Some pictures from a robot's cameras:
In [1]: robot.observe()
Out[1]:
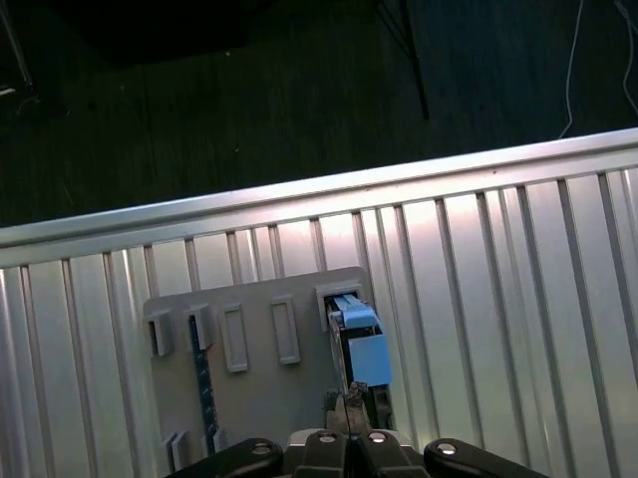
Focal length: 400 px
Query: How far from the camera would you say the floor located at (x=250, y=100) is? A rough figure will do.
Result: I'd estimate 47 inches.
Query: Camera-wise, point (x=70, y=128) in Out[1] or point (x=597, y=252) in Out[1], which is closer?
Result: Point (x=597, y=252) in Out[1] is nearer the lens.
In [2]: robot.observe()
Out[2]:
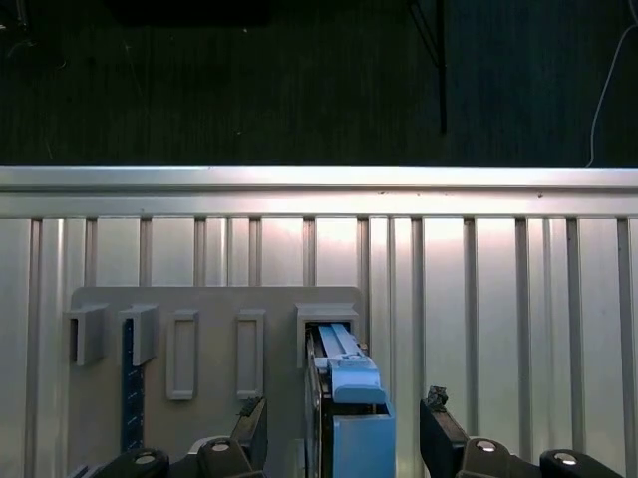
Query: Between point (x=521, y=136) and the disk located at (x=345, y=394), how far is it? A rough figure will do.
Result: Looks like 49 inches.
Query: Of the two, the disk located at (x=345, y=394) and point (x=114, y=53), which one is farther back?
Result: Point (x=114, y=53) is further.
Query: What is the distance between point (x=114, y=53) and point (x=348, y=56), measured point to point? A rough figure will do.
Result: ~26 inches
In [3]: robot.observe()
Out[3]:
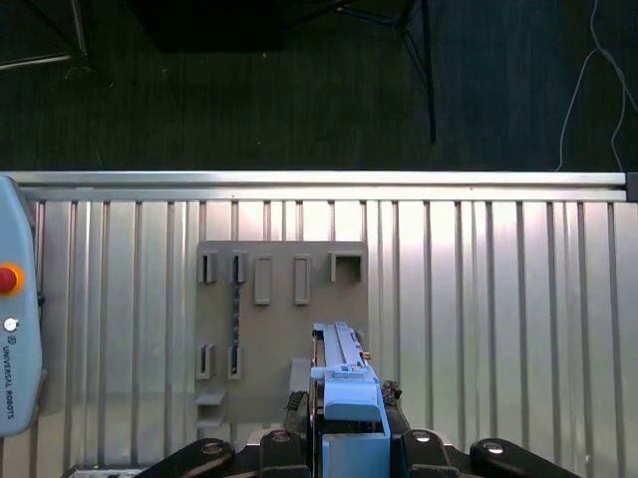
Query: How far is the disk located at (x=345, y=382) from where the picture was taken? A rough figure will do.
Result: Depth: 5 inches.
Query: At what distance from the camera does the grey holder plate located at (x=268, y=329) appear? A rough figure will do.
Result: It's 18 inches away.
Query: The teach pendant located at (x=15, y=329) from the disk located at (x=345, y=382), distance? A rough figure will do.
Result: Straight line: 18 inches.
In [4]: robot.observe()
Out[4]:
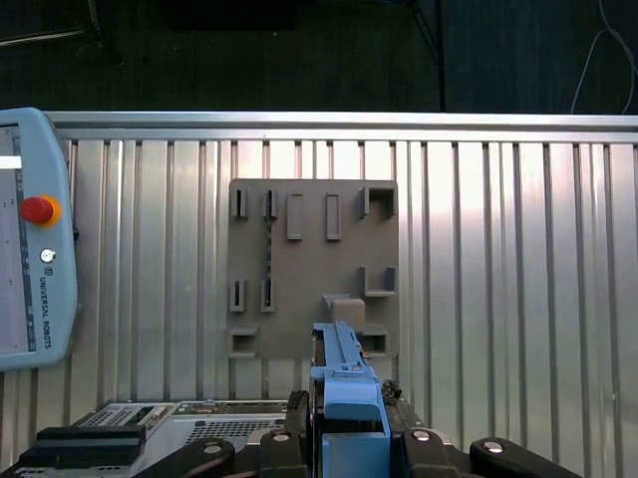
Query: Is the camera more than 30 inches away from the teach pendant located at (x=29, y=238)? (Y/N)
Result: N
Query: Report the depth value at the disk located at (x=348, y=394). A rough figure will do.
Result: Looks like 5 inches.
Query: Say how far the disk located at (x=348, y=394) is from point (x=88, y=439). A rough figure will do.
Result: Looks like 12 inches.
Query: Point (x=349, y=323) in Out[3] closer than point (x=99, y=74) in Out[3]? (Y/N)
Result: Y
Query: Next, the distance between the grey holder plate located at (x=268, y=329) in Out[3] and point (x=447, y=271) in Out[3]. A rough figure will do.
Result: 9 inches or so.
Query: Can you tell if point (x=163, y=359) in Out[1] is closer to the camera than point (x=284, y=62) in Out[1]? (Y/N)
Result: Y
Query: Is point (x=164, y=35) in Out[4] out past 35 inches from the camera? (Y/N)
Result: Y
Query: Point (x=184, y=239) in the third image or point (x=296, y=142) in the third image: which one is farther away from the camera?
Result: Point (x=296, y=142) in the third image is further.
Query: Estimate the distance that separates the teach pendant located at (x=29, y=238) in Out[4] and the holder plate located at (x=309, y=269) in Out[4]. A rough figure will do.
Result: They're about 12 inches apart.
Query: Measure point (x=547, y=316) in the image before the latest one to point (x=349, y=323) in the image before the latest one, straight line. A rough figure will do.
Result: I get 10 inches.
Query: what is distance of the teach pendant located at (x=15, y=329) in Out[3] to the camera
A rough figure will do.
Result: Estimated at 17 inches.
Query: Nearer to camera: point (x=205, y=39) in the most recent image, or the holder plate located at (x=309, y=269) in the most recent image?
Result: The holder plate located at (x=309, y=269) in the most recent image.
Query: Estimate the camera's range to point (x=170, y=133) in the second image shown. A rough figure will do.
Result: Depth: 43 inches.
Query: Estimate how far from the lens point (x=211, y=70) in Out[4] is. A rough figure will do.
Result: Depth: 52 inches.
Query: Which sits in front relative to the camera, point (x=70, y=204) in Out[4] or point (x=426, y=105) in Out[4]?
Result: Point (x=70, y=204) in Out[4] is closer to the camera.
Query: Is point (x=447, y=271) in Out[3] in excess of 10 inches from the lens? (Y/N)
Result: Y
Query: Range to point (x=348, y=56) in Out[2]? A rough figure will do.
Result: About 44 inches.
